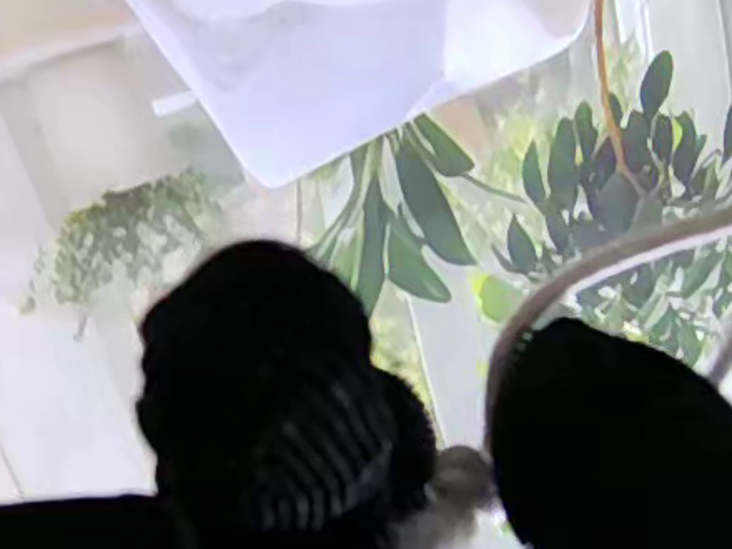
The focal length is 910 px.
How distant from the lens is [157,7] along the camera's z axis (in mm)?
444

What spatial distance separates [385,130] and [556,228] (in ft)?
0.555

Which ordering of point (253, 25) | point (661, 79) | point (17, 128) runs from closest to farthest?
point (17, 128) → point (253, 25) → point (661, 79)

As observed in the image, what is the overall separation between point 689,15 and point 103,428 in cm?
50.6

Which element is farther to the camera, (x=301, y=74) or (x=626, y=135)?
(x=626, y=135)

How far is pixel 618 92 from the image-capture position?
66.1 centimetres

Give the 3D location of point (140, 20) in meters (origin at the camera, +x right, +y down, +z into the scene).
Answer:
(-0.110, -0.121, 0.441)

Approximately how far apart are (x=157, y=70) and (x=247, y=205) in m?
0.085

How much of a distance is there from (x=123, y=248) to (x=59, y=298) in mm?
42

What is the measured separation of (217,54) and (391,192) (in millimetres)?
142

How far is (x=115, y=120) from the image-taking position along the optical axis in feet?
1.445

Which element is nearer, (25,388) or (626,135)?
(25,388)

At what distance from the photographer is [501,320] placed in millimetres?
618

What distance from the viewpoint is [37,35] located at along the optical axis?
0.416 metres

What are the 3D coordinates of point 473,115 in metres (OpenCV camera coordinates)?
(0.063, -0.096, 0.588)

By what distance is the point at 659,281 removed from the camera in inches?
28.21

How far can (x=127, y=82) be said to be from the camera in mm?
443

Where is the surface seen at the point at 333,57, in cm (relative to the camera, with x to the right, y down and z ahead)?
(-2.0, -11.5, 50.5)

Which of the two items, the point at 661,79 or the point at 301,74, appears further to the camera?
the point at 661,79

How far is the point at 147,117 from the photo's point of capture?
45.2 centimetres

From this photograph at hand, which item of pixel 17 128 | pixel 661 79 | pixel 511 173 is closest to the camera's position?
pixel 17 128

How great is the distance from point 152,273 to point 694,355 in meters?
0.464

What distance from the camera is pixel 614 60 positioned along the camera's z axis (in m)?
0.655
